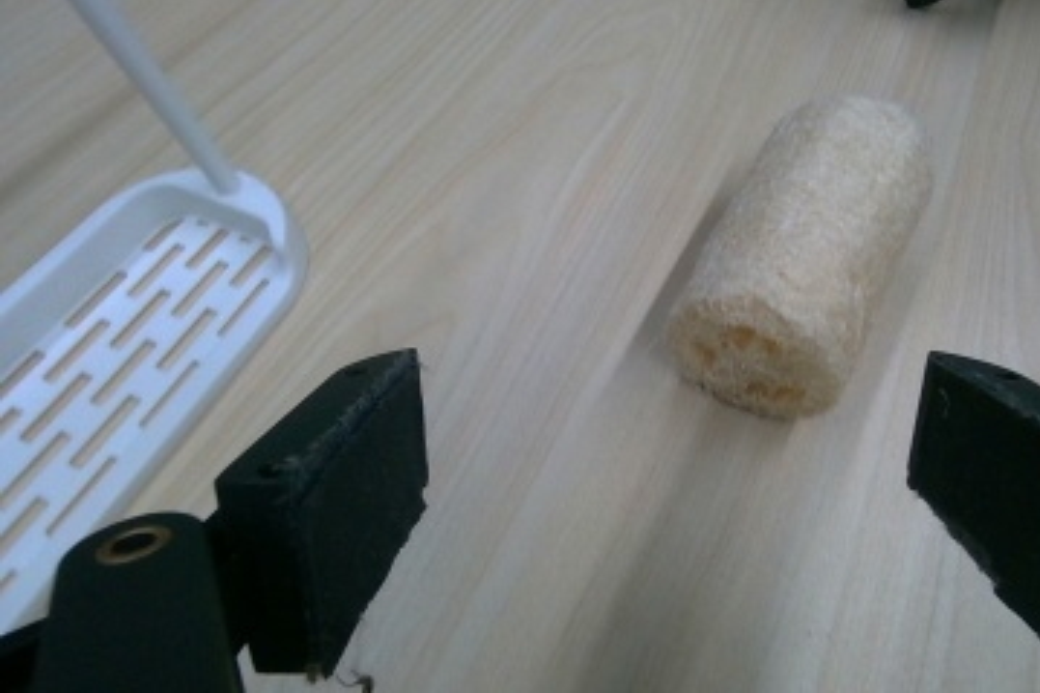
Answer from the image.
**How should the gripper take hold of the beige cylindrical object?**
Grip gently across its sides.

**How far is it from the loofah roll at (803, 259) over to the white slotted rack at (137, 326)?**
~193 millimetres

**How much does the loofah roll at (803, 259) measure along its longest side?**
~91 millimetres

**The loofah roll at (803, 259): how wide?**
~43 millimetres

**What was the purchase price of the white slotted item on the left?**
The photo cannot show this.

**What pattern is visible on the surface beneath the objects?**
The surface displays a pale, streaked wood-grain pattern.

